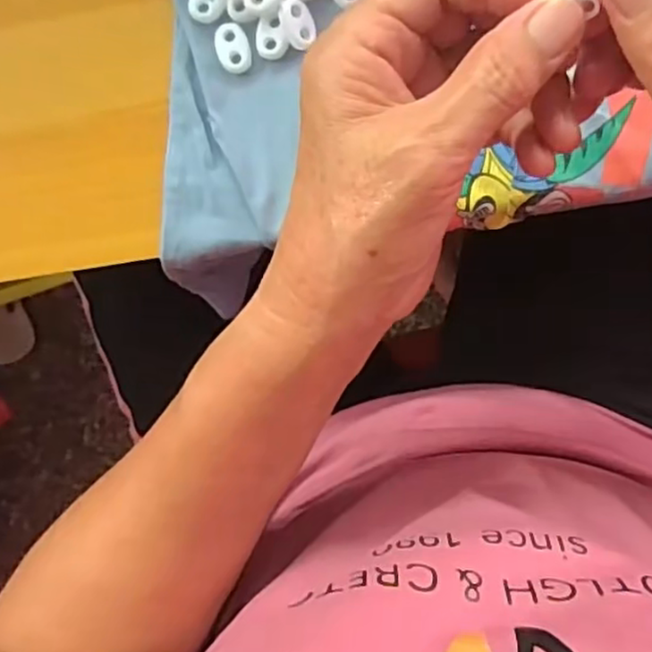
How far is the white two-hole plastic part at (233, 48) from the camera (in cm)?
30.6
